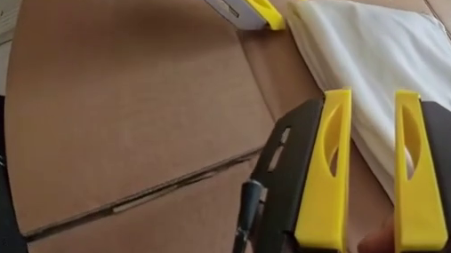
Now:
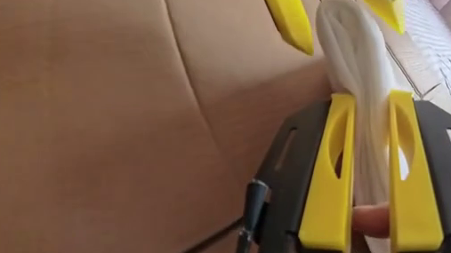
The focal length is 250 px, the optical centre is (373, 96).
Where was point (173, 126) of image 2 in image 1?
[221, 68]
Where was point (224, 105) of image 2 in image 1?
[265, 54]
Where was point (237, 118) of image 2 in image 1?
[275, 65]
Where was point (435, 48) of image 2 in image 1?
out of view
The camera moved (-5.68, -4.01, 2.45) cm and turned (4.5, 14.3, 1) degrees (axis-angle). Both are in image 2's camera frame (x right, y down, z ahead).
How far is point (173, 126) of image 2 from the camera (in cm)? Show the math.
In image 1: (221, 68)
Lens distortion: too large to triangulate
Estimated depth: about 19.8 cm
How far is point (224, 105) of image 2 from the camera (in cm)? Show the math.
In image 1: (265, 54)
Lens distortion: too large to triangulate
Estimated depth: about 25.8 cm
